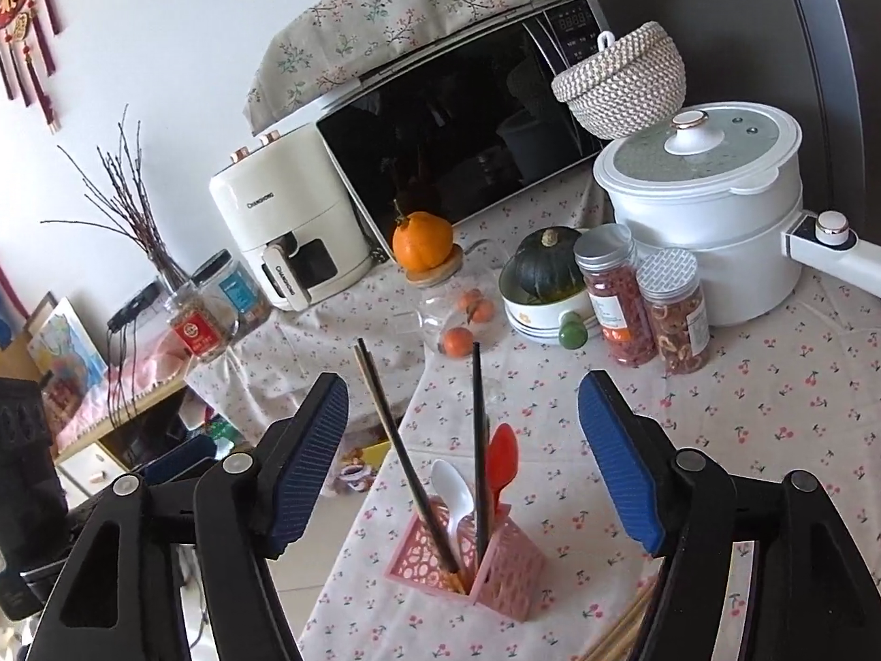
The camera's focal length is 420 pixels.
- What's the spatial distance between the squash at (422, 242) and the red spoon at (502, 459)?
A. 9.7 cm B. 17.6 cm C. 57.8 cm D. 31.9 cm
- D. 31.9 cm
- How wide must the gripper open to fit around the squash at (422, 242)?
A. 15.3 cm B. 10.9 cm C. 21.6 cm D. 7.7 cm
- D. 7.7 cm
- From this vantage point, how far off is the squash at (422, 242)?
A. 94.7 cm B. 50.7 cm
- B. 50.7 cm
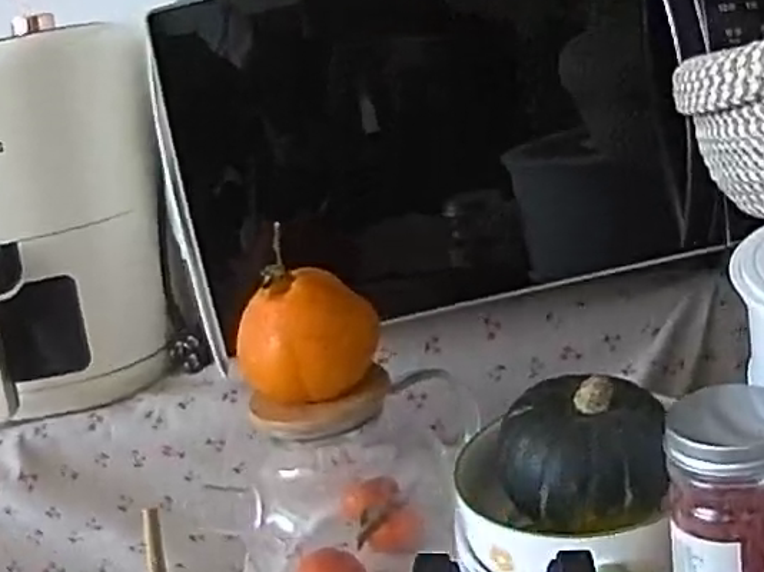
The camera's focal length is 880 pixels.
- What's the spatial distance between the squash at (305, 339) and the microwave at (441, 113)?
A. 36.9 cm B. 19.5 cm
- B. 19.5 cm
- From this vantage point, how far off is the microwave at (441, 113)?
A. 30.2 cm B. 104.6 cm C. 194.7 cm D. 56.2 cm
- D. 56.2 cm
